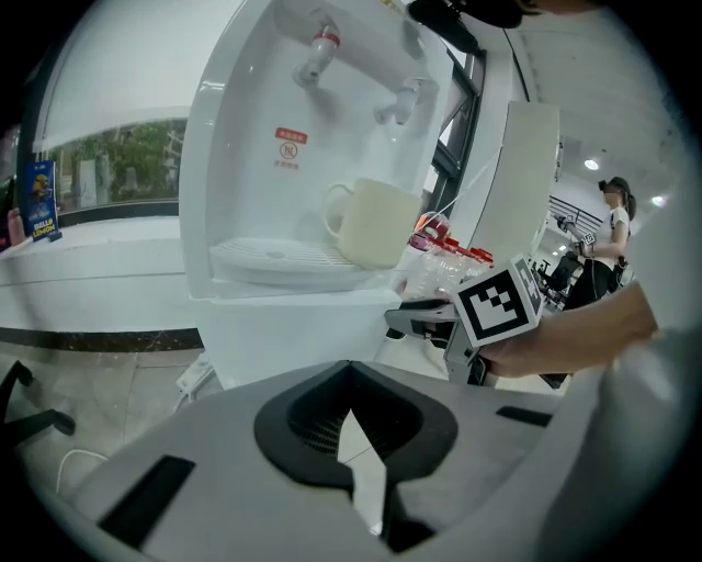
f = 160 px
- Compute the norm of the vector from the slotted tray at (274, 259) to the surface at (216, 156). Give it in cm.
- The distance is about 11.2 cm.
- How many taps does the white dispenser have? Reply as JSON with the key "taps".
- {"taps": 2}
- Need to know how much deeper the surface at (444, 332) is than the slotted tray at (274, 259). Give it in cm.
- The surface at (444, 332) is 3.0 cm farther back.
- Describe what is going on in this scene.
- A gripper-mounted camera looks at a white water dispenser with a pale mug standing in its recess. On the right, an arm reaches in with another gripper that carries a black-and-white marker. A person in a cap stands in the background of a bright indoor room.
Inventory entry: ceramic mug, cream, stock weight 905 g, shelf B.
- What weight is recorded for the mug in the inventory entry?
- The recorded weight is 905 g.
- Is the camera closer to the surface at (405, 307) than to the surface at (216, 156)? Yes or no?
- no
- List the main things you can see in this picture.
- Water dispenser, pale mug, plastic bottles, grippers, window
